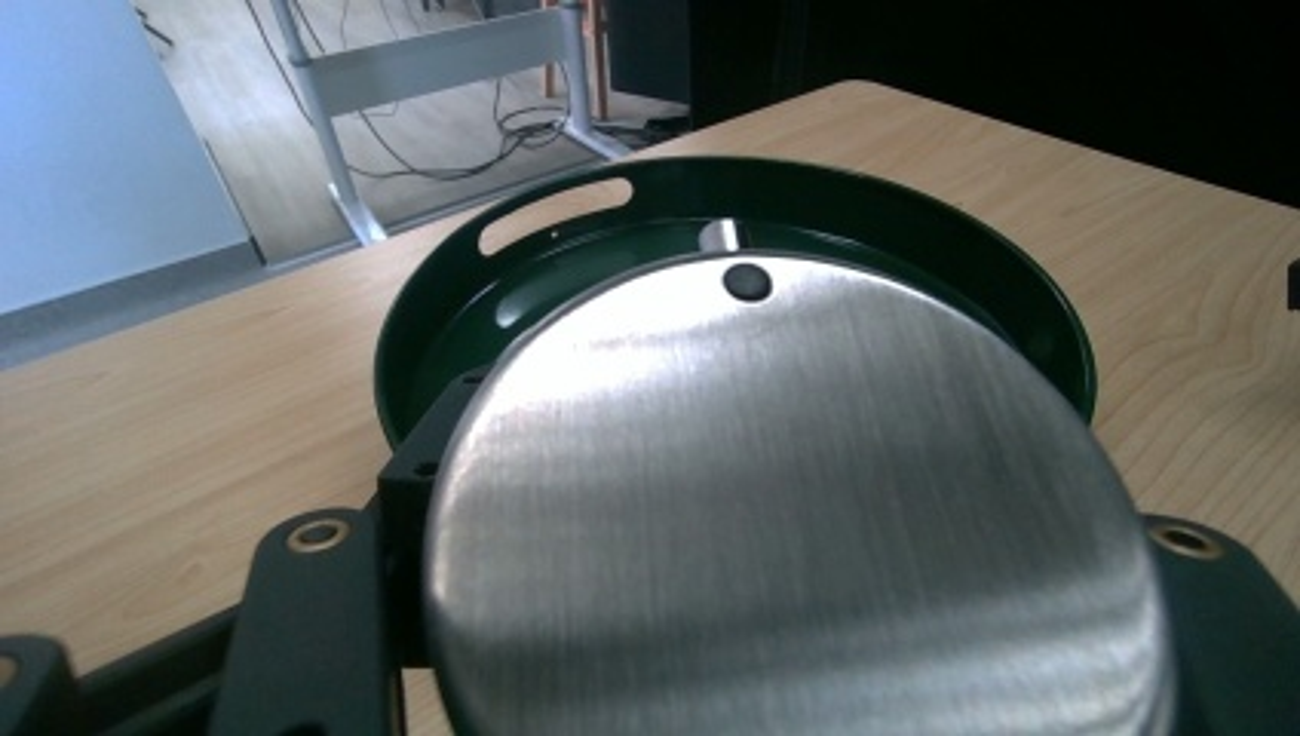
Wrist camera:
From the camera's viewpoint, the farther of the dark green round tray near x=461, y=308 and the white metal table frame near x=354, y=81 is the white metal table frame.
